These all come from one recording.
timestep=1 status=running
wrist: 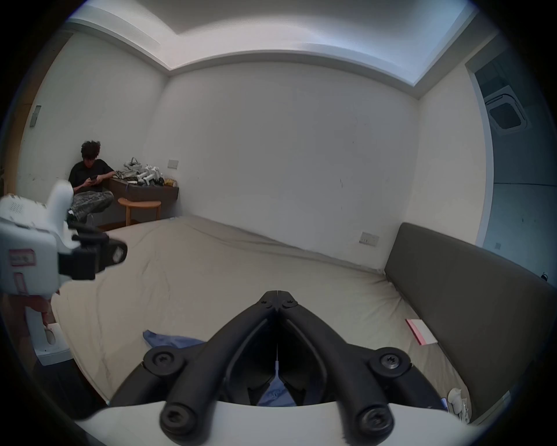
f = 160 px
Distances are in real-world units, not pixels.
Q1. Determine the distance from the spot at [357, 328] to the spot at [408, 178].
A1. 134.1 cm.

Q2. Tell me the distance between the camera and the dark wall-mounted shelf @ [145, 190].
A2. 116.7 cm.

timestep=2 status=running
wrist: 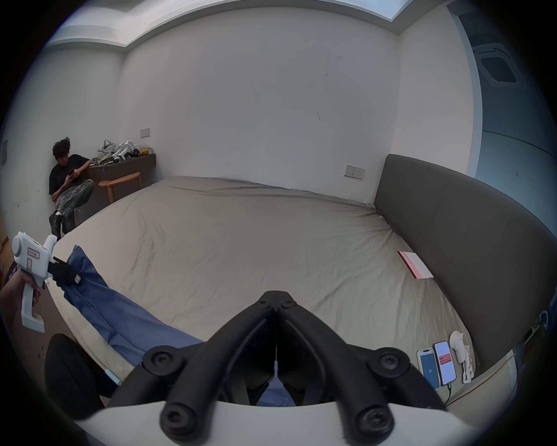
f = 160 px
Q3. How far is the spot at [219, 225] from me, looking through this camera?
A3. 75.3 cm.

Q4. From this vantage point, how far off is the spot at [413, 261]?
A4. 65.3 cm.

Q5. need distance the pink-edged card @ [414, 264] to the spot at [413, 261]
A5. 3.3 cm.

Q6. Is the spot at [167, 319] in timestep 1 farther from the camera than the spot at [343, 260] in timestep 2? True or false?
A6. False.

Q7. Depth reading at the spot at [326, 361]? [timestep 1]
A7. 4.6 cm.

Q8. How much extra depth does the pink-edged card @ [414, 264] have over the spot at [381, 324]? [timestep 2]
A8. 25.7 cm.

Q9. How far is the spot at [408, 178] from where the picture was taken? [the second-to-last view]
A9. 115.7 cm.

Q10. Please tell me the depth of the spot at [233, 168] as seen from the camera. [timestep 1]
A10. 144.8 cm.

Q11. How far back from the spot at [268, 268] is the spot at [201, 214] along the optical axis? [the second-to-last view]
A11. 63.8 cm.

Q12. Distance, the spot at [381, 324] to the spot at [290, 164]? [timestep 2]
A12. 124.9 cm.

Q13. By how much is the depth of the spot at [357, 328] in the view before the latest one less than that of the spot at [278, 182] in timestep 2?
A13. 83.1 cm.

